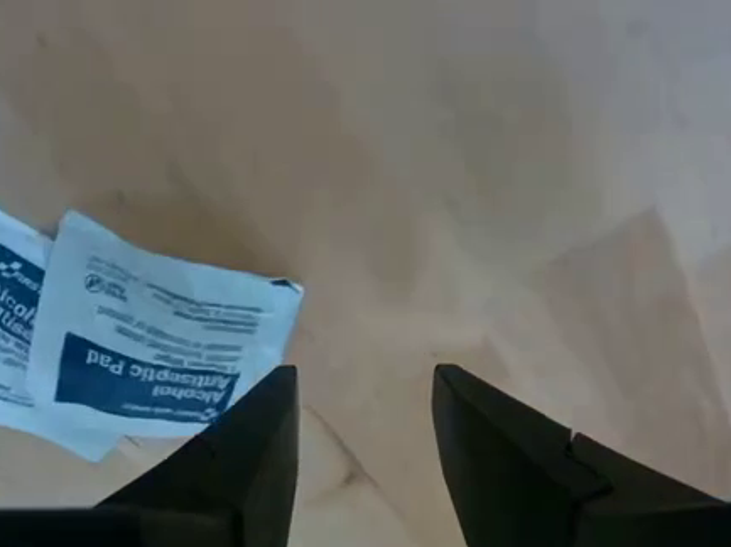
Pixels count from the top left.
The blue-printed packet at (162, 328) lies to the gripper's left.
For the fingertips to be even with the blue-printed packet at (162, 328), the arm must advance 1.5 cm.
